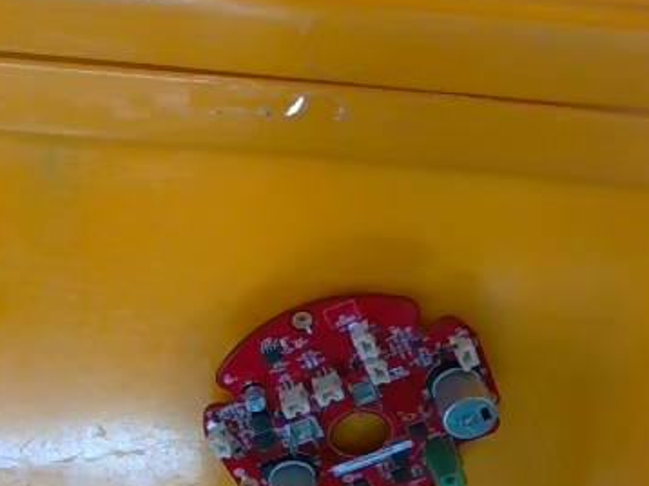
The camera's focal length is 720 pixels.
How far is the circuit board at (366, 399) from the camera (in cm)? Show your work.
True span ≈ 9.0 cm
Endpoints: (207, 439), (488, 369)
Span in the image = √((488 − 207)² + (439 − 369)²) = 290 px
Depth = focal length × true span ÷ span in the image = 720 × 9.0 ÷ 290 = 22.3 cm
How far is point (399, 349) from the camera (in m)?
0.215
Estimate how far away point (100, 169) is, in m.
0.213
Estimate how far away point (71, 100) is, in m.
0.144
